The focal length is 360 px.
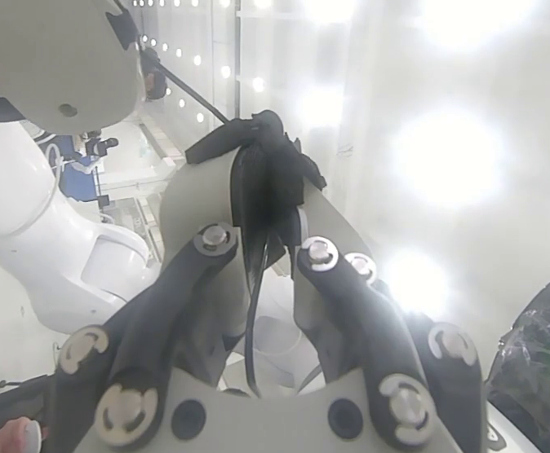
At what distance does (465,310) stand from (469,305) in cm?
8.4

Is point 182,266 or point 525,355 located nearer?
point 182,266

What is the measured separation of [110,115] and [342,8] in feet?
18.353

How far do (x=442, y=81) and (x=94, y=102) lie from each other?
491.3 cm

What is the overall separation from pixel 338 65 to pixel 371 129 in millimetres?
1081

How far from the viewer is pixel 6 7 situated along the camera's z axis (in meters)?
0.088

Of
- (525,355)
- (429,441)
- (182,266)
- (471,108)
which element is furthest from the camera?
(471,108)

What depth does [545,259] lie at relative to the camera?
4.054 metres

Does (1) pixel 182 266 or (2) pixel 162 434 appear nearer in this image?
(2) pixel 162 434

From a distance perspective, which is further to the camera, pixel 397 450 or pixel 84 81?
pixel 84 81

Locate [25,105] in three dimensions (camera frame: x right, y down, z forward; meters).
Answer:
(-0.081, -0.041, 0.114)

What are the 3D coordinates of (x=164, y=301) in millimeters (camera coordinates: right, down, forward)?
(-24, 15, 84)

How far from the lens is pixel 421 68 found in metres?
4.268

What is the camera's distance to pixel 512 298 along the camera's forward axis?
4336 millimetres

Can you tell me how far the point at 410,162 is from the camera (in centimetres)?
463.1

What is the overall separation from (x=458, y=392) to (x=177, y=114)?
303.67 inches

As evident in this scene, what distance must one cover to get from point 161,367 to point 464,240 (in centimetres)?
498.8

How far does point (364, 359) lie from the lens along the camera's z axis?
75 mm

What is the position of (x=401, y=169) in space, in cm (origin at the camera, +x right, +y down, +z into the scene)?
(168.3, -81.0, 473.0)

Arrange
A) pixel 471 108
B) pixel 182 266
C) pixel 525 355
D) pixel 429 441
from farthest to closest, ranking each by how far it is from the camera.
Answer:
pixel 471 108, pixel 525 355, pixel 182 266, pixel 429 441

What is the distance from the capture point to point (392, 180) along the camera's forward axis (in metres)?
4.847

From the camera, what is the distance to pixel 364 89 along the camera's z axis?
4.769m

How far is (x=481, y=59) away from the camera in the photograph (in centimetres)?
387.5
